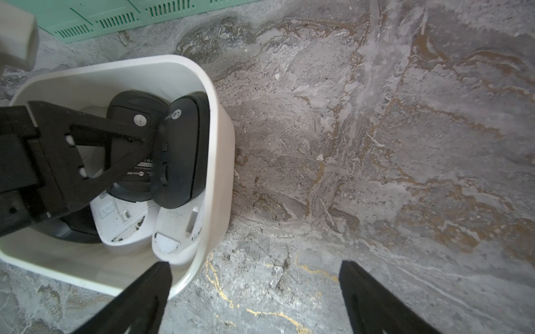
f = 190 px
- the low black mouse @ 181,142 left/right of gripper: left
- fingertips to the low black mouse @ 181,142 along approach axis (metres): 0.083
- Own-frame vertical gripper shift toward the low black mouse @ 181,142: up
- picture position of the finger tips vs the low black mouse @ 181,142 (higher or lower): lower
